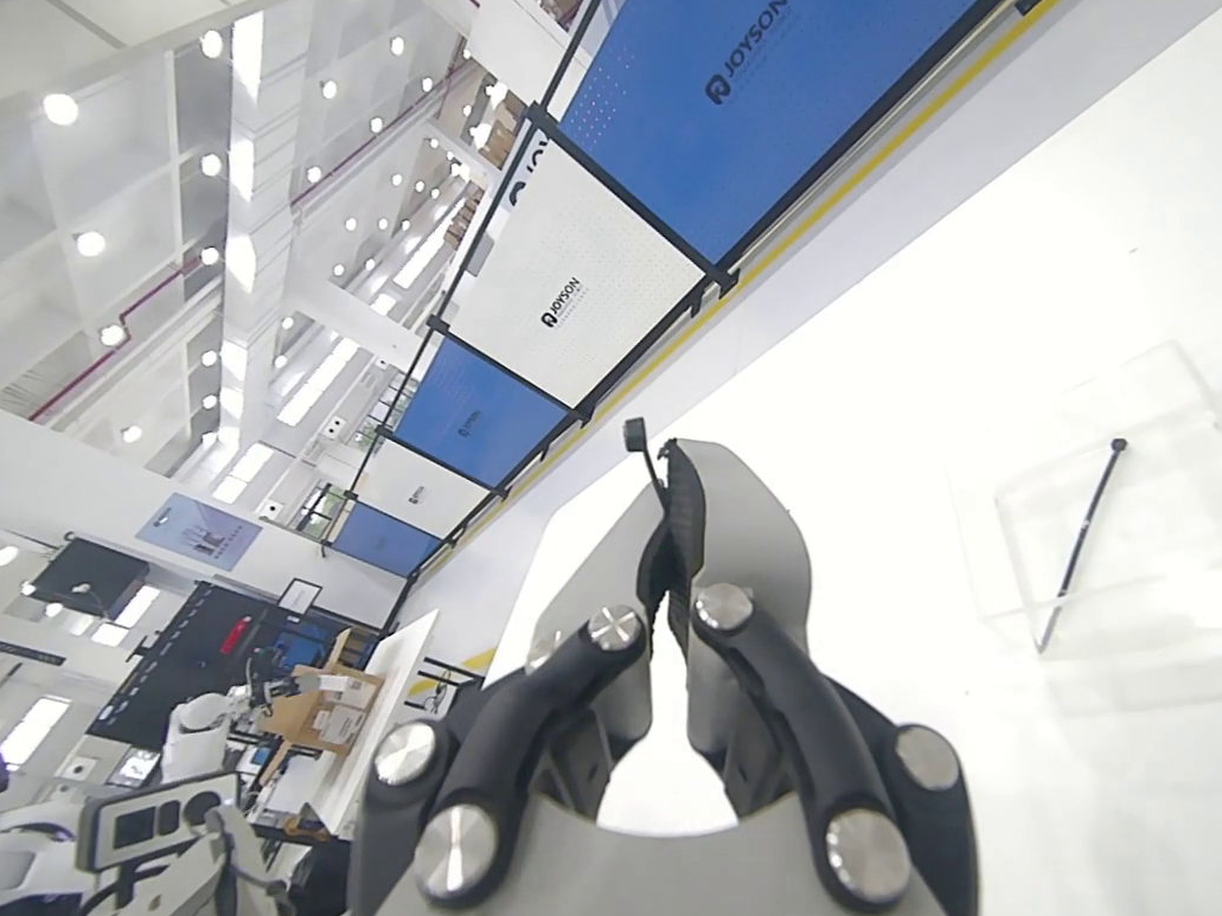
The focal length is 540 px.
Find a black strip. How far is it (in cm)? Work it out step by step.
Pixel: (537, 113)
Edges: (529, 108), (714, 275)
Size in pixels = sqrt((714 - 529)^2 + (275 - 108)^2) = 249 px
True size ≈ 104.5 cm
Depth = focal length * true size / size in pixels = 540 * 104.5 / 249 = 226.6 cm
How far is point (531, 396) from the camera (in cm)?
341.2
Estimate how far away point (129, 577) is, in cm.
436.2
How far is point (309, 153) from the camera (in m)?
4.73
